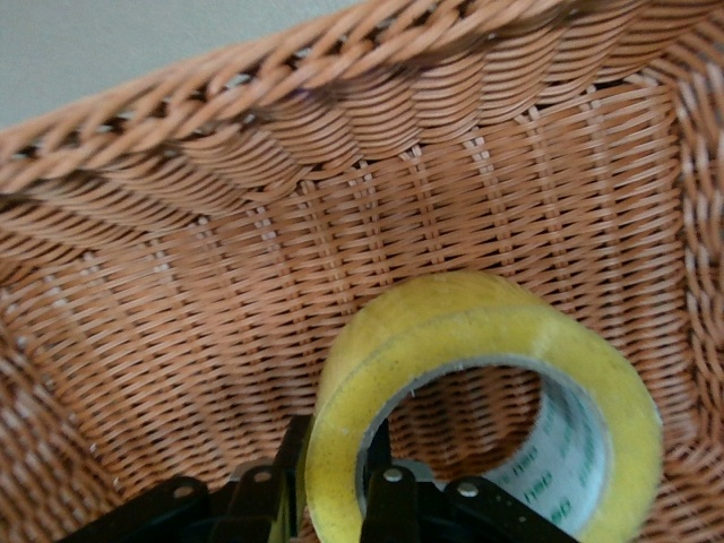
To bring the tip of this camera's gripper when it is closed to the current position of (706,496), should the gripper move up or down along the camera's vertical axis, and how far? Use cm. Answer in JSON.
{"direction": "down", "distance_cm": 3.2}

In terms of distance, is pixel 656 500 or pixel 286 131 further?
pixel 656 500

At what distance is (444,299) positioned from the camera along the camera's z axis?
136 mm

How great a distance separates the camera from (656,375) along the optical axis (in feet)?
0.616

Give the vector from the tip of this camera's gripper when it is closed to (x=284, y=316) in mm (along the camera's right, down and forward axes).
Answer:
(-23, -46, 15)

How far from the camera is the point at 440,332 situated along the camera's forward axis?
121 mm

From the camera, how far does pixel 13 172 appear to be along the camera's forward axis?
10.7 centimetres

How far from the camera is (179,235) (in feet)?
0.553

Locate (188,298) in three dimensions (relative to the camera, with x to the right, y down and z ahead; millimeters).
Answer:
(-72, 9, 178)

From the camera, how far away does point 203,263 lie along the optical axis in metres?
0.173

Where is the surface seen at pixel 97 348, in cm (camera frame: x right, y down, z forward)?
(-11.4, 3.1, 18.5)

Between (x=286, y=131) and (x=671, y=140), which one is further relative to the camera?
(x=671, y=140)

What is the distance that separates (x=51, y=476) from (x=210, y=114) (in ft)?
0.596

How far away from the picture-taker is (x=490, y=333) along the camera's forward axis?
0.121 m

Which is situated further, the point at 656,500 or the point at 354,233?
the point at 656,500

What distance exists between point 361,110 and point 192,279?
0.327 ft

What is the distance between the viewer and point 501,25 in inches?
3.74

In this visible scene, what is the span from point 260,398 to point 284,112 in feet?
0.430

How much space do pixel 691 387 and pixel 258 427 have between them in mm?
192

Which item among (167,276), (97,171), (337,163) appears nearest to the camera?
(97,171)

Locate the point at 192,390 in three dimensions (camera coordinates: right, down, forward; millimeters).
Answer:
(-76, 50, 191)

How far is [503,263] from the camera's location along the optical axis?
0.562ft

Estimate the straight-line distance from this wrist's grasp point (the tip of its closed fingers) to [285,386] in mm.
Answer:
38

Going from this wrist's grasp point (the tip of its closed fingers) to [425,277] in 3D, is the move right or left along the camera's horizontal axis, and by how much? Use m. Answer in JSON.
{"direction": "right", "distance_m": 0.033}

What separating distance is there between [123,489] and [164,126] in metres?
0.189

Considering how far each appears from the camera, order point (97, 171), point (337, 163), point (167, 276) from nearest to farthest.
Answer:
point (97, 171) → point (337, 163) → point (167, 276)

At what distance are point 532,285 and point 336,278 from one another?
0.255 feet
